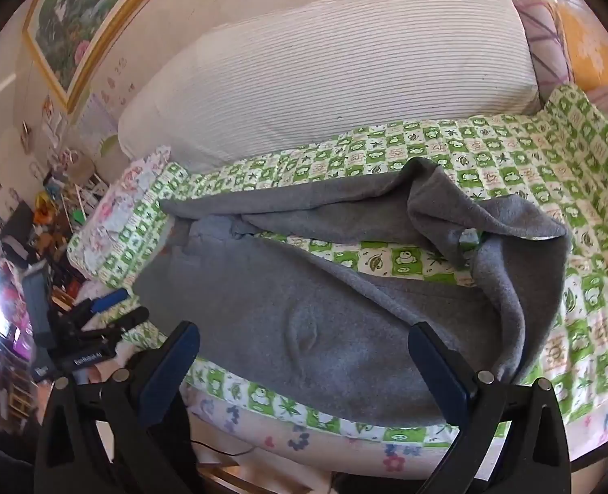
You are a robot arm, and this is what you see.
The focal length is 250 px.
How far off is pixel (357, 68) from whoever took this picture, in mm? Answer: Pixel (357, 68) sits about 465 millimeters away.
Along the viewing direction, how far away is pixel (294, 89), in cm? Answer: It's 54.2 centimeters away.
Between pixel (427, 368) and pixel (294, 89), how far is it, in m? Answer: ~0.644 meters
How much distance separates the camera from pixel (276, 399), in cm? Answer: Pixel (276, 399) sits about 23.7 centimeters away.
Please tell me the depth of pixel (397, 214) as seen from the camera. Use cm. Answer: About 30.6 centimeters.
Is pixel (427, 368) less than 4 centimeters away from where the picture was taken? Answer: no
